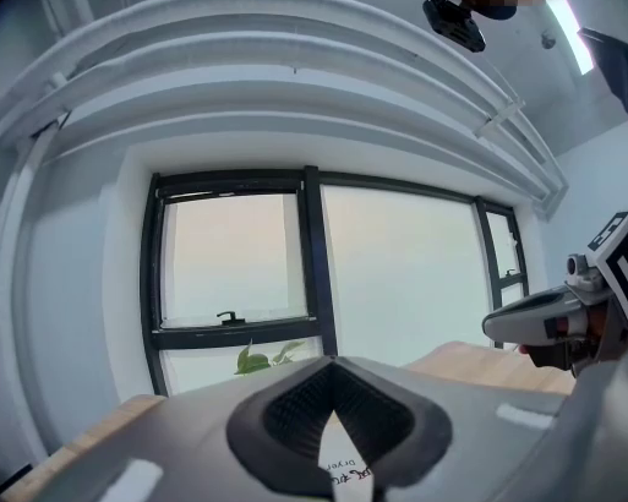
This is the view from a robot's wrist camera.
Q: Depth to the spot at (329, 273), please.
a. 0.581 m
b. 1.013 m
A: b.
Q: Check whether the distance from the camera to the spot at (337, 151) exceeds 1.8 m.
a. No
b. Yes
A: a.
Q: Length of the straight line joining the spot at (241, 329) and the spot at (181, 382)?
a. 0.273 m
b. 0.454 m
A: b.
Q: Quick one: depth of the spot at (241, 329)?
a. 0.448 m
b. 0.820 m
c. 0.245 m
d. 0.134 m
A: b.
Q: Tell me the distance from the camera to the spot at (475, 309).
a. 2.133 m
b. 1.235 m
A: b.
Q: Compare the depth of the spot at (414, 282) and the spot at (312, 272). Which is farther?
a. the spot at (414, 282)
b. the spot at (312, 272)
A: a.
